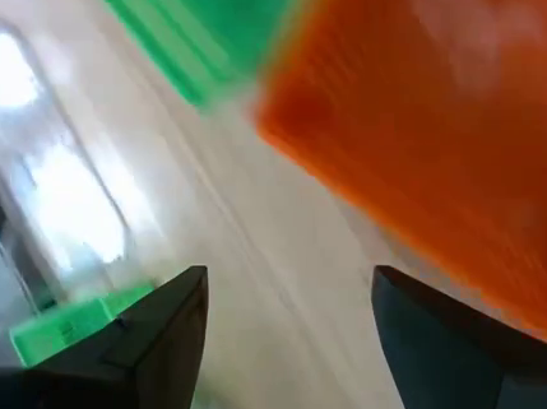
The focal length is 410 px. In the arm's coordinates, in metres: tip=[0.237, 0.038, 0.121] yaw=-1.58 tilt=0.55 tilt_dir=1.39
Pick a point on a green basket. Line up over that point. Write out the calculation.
Green basket: at (203, 24)
Spot straight below the gripper: (417, 189)
Error right in the image ≈ -0.148 m
Error up in the image ≈ 0.102 m
Image right, in the arm's axes = (cos(yaw), sin(yaw)) = (cos(-1.58), sin(-1.58)) = (-0.009, -1.000)
Image up, in the arm's axes = (-sin(yaw), cos(yaw)) = (1.000, -0.009)
Move = error right × image right + error up × image up = -0.148 × (-0.009, -1.000) + 0.102 × (1.000, -0.009) = (0.103, 0.147) m
Goal = tip + move = (0.237, 0.038) + (0.103, 0.147) = (0.340, 0.185) m
Distance to move = √(0.103² + 0.147²) = 0.179 m
Lined up before moving (within 0.02 m)? 0.179 ≥ 0.02, so no
